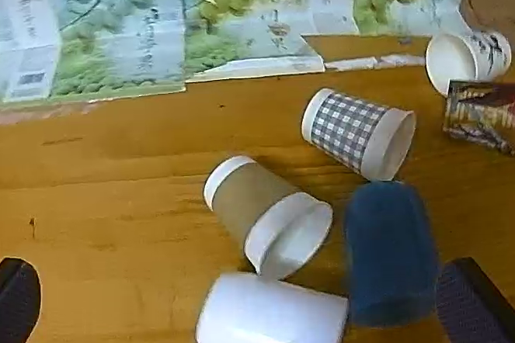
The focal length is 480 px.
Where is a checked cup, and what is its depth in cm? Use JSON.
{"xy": [356, 129], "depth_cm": 37.9}
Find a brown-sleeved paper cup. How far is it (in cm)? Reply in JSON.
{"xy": [268, 216], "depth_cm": 31.9}
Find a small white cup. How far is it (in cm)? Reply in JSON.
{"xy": [465, 59], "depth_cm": 43.8}
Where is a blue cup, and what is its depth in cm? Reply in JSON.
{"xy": [387, 254], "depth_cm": 30.1}
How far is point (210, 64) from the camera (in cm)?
52.0
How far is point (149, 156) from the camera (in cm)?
43.8
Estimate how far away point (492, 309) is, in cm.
8.1
